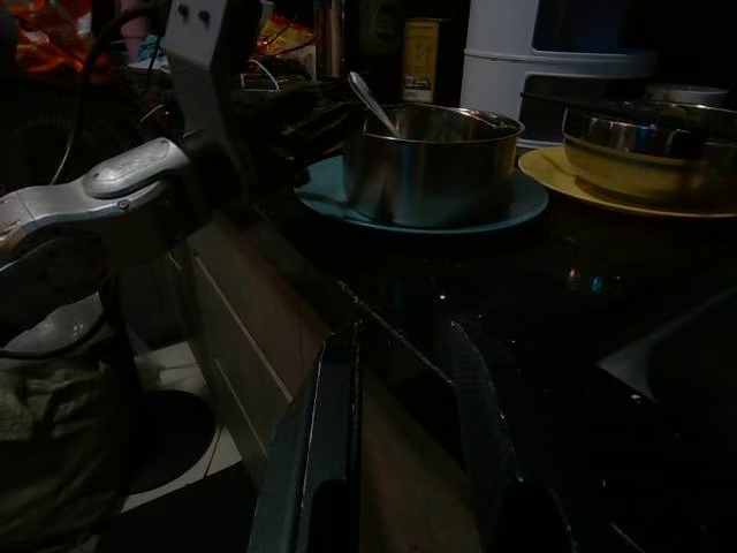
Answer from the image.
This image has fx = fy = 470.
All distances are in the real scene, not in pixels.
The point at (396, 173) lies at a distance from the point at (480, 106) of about 33 centimeters.
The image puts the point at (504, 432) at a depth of 7 centimeters.
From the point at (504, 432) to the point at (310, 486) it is 3 centimeters.
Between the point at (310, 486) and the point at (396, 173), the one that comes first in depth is the point at (310, 486).
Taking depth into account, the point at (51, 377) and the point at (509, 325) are 97 centimeters apart.
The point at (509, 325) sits 26 centimeters from the camera.
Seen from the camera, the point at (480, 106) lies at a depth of 60 centimeters.
